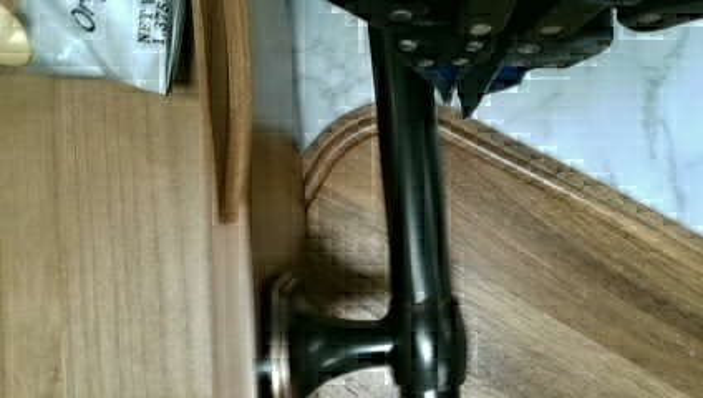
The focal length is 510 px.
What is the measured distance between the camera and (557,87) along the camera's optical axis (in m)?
0.245

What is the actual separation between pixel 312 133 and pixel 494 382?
0.145 meters

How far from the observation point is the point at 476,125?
23.6 cm

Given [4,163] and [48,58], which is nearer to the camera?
[48,58]

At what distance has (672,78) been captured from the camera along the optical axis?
0.242 meters

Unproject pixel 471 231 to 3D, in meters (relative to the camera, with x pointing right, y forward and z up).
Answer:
(0.052, 0.235, -0.017)

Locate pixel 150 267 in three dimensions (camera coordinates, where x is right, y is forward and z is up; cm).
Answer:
(-9.3, 22.8, -3.3)

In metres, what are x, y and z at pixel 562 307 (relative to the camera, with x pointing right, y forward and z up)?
(0.091, 0.229, -0.051)

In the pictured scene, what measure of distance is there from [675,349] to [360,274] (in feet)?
0.465

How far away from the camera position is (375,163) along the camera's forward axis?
0.241m

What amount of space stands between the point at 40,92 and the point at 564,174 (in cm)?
23.9

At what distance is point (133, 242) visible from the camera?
229mm

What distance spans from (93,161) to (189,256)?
2.41 inches

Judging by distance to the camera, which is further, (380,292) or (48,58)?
(380,292)

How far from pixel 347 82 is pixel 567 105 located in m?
0.107

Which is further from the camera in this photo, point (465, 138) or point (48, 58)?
point (465, 138)

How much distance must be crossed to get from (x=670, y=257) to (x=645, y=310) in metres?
0.026

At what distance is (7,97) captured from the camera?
0.232 m

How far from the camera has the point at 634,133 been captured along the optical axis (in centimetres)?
24.1

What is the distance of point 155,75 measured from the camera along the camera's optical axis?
200 mm

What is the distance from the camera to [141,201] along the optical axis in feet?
0.751
